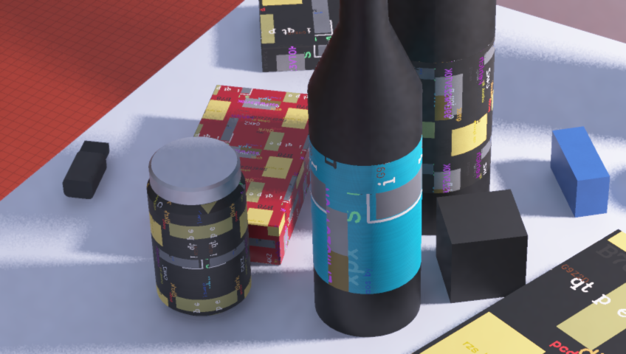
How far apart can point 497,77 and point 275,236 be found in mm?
300

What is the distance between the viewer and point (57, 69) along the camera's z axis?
289.0cm

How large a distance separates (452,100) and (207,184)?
7.52 inches

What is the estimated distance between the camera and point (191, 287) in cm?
136.0

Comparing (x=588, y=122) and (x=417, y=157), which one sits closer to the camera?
(x=417, y=157)

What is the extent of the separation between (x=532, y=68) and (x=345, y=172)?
15.44 inches

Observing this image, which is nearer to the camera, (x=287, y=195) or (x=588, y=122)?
(x=287, y=195)

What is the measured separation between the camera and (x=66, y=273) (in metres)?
1.43

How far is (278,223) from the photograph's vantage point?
140.6cm

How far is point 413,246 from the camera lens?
4.370ft

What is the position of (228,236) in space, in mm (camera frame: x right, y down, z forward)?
(-58, 41, 1342)

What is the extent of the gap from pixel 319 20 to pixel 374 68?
0.41m

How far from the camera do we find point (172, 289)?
1368 mm

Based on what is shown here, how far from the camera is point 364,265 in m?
1.32

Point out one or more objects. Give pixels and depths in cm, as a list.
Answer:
- plug (86,170): 149.7 cm
- jar (198,226): 132.6 cm

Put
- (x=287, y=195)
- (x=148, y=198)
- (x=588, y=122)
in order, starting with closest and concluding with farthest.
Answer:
(x=148, y=198), (x=287, y=195), (x=588, y=122)

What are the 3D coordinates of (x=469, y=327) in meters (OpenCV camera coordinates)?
(0.106, 0.102, 1.315)

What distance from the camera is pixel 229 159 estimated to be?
133.7 centimetres
